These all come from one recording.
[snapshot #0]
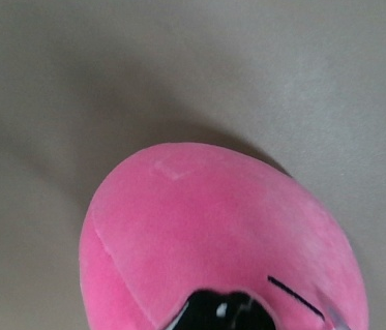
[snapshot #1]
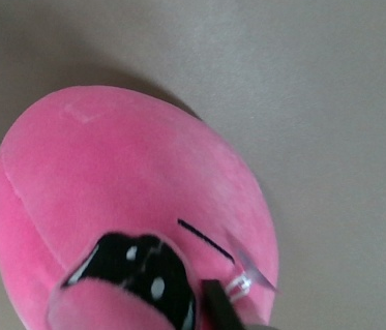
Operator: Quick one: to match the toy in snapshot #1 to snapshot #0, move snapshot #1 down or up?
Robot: down
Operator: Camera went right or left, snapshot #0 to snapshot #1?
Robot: right
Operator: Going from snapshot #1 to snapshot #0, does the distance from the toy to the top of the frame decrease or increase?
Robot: increase
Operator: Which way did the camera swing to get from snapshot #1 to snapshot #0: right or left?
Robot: left
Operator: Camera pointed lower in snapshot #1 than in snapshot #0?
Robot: yes
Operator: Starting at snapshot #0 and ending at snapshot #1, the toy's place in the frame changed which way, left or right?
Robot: left
